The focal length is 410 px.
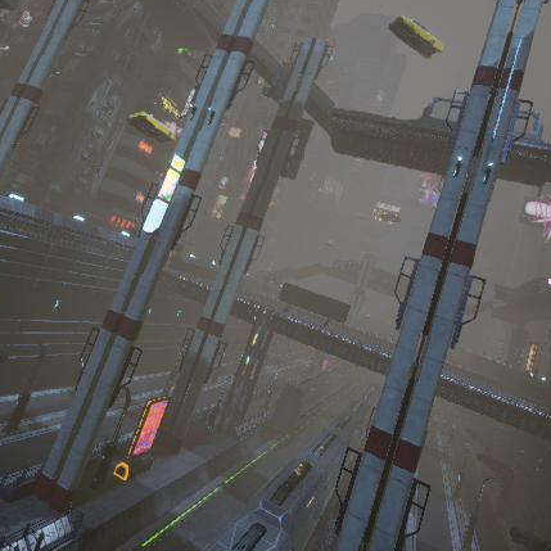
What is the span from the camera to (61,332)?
119 feet

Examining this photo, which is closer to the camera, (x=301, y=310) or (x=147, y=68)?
(x=147, y=68)

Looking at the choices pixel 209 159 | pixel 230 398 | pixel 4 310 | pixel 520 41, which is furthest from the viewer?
pixel 209 159

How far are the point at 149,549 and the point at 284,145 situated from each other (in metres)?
28.2

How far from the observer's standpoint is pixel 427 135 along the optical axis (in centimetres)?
3131

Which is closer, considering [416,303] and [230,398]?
[416,303]

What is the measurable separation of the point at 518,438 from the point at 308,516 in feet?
101

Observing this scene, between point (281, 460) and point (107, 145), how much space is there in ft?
130

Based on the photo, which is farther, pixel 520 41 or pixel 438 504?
pixel 438 504

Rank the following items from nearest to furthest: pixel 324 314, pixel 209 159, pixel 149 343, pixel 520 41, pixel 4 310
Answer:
pixel 520 41 < pixel 4 310 < pixel 324 314 < pixel 149 343 < pixel 209 159

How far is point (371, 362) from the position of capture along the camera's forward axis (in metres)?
36.5

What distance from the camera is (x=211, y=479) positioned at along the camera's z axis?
3395 cm

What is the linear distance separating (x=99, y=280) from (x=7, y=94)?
28.9 meters

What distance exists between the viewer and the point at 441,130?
1206 inches

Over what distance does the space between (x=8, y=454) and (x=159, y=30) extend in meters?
44.1

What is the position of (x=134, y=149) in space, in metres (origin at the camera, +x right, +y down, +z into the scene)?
(-17.06, -15.51, 49.18)

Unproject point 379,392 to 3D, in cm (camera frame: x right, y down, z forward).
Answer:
(1598, 1724, 6471)

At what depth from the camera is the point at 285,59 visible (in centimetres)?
7468

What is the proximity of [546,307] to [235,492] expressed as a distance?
45387 millimetres

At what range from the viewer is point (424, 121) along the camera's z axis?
31.5 metres

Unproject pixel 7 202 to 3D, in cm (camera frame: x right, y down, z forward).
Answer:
(-1828, -521, 2870)

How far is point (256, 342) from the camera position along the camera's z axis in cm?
4034

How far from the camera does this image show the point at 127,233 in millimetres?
41756
